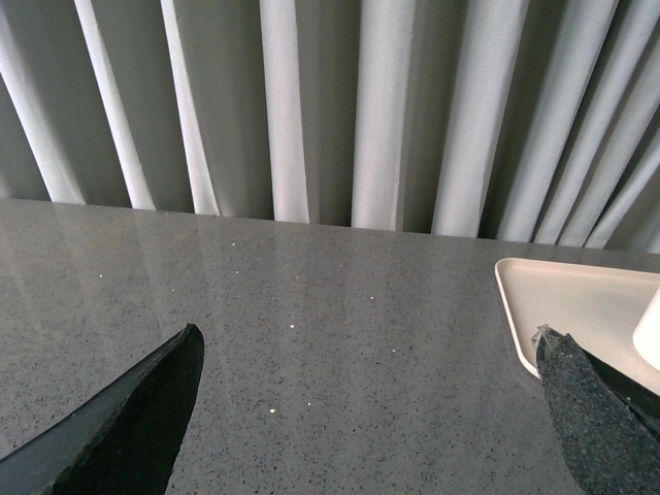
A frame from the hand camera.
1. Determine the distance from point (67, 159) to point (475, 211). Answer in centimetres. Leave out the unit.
66.3
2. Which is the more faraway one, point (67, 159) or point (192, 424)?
point (67, 159)
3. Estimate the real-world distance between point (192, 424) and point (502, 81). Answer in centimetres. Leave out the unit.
51.7
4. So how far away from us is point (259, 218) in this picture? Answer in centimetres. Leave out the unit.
71.3
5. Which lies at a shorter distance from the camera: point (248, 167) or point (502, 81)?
point (502, 81)
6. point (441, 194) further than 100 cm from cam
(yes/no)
No.
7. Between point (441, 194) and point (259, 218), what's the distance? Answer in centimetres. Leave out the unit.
30.6
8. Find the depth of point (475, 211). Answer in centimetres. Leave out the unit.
63.0
